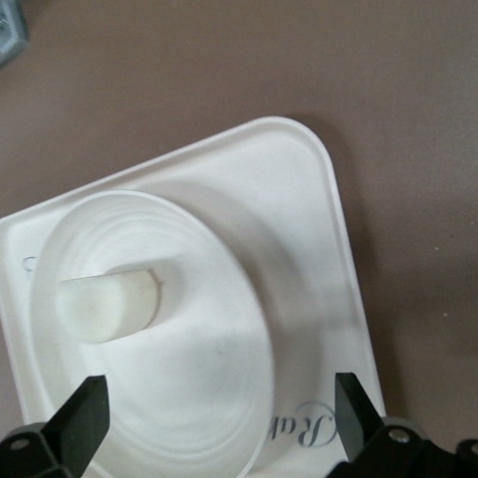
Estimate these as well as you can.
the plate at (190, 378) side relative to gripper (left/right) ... left
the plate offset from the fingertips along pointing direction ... 9.1cm
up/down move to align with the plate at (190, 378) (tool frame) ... down: 4.4cm
